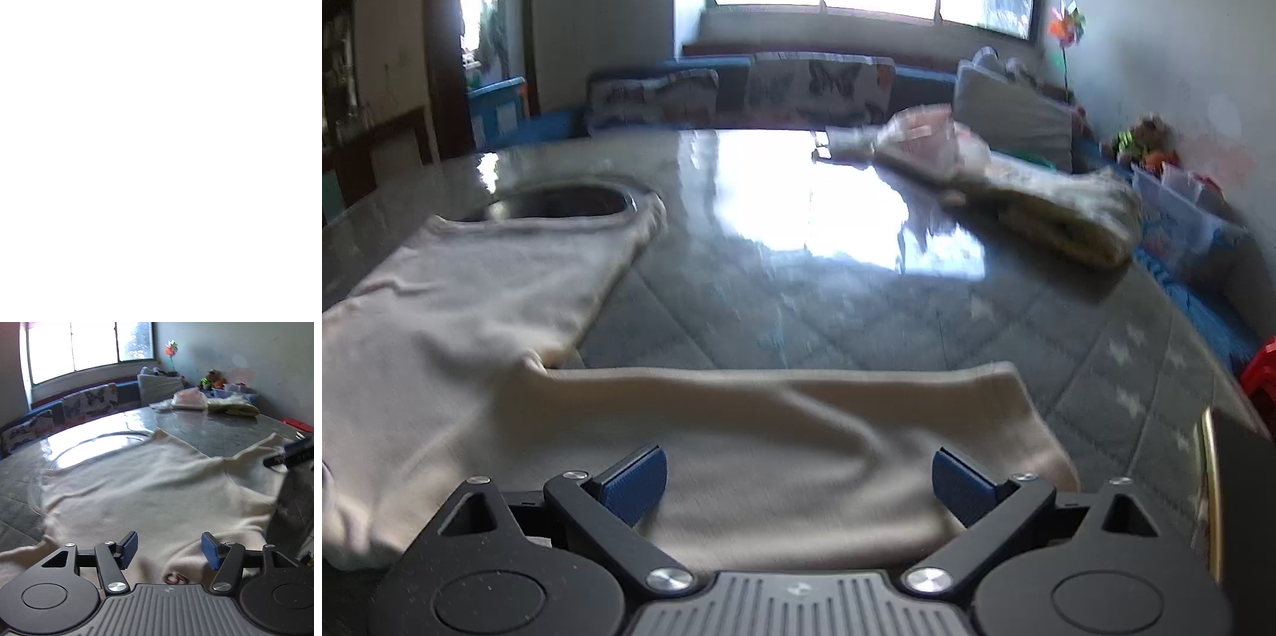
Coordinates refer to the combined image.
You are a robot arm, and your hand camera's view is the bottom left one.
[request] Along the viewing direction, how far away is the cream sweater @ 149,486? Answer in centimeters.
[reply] Roughly 25.0 cm.
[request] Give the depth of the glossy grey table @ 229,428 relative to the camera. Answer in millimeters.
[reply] Roughly 442 mm.
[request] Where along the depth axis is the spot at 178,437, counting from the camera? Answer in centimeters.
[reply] Roughly 40.3 cm.
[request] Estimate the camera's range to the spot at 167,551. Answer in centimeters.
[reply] Roughly 16.2 cm.
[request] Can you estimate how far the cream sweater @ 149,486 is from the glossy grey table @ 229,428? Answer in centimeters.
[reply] Roughly 31.6 cm.
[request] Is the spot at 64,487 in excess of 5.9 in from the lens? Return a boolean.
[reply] True
